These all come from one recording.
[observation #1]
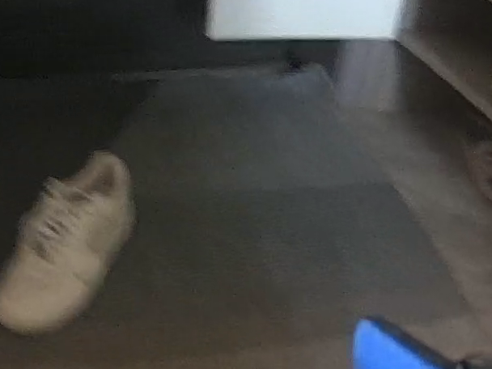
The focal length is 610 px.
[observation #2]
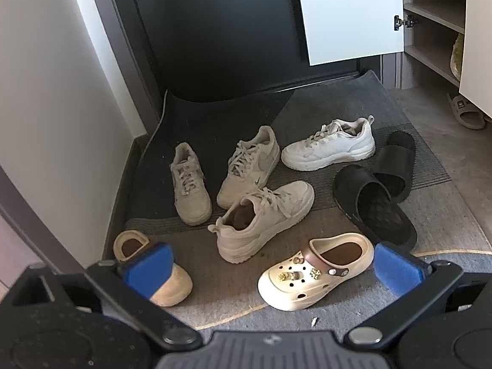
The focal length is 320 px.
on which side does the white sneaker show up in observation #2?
right
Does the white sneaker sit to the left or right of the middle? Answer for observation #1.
left
